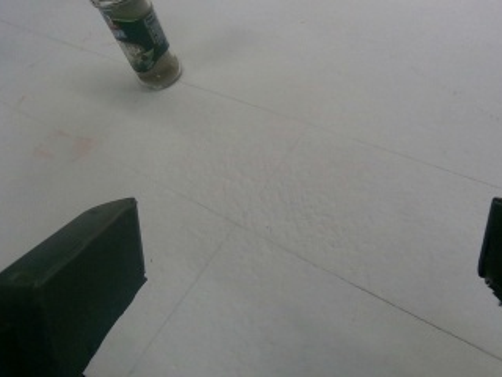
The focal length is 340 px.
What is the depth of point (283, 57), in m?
0.300
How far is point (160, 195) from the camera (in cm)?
23.2
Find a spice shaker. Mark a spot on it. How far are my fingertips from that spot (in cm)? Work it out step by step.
Where the fingertips would meet: pixel (305, 208), depth: about 11.2 cm
Spice shaker: pixel (130, 18), depth: about 24.5 cm
Forward = object depth - fingertip depth = 24.5 - 11.2 = 13.3 cm
Right of the fingertips: about -11.6 cm
Down from the fingertips: about -12.9 cm
Straight-line distance = sqrt(forward^2 + right^2 + down^2) = sqrt(13.3^2 + (-11.6)^2 + (-12.9)^2) = 21.9 cm
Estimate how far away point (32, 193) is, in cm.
25.0
